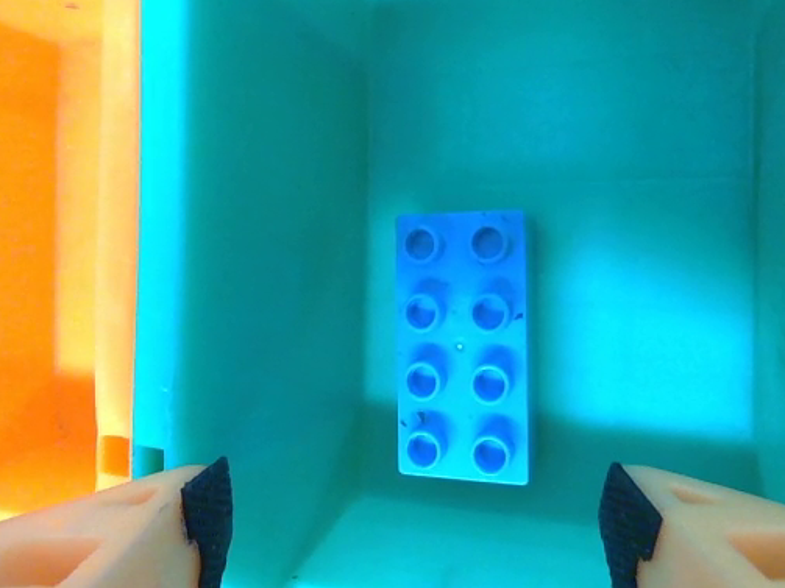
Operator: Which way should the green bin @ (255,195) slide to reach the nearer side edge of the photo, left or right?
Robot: left
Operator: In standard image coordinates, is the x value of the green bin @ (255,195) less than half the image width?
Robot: yes
